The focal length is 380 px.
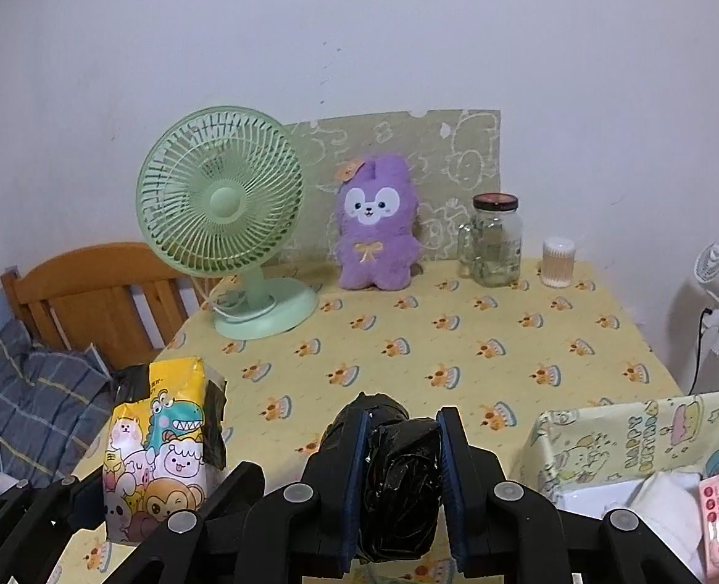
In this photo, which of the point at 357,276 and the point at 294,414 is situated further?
the point at 357,276

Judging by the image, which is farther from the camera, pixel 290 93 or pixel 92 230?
pixel 92 230

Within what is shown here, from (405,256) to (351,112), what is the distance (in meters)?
0.270

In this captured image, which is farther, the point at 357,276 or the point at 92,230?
the point at 92,230

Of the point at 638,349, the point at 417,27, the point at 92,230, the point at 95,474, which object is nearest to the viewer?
the point at 95,474

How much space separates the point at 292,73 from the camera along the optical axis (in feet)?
1.912

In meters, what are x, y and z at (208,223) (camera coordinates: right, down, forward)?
(-0.177, -0.082, 0.415)

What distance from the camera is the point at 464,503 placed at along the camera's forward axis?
0.068 meters

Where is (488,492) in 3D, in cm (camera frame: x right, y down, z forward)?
(2.7, 4.3, 7.1)

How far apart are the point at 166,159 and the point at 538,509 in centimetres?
45.7

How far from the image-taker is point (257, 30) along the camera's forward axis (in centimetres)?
54.8

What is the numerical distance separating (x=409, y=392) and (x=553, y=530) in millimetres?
346

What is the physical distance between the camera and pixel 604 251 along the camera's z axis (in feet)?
2.066

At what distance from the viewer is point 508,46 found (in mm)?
506

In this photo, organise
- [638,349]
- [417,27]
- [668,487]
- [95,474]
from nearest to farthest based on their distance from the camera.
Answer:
[95,474] → [668,487] → [638,349] → [417,27]

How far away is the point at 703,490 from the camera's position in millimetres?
165

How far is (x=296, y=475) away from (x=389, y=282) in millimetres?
361

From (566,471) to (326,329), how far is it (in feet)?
1.224

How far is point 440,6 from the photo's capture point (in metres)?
0.493

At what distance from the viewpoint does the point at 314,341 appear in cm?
50.8

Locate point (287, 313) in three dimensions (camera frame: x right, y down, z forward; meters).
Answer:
(-0.107, 0.032, 0.562)

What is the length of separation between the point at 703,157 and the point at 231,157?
836 millimetres

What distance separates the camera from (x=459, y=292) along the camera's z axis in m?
0.582
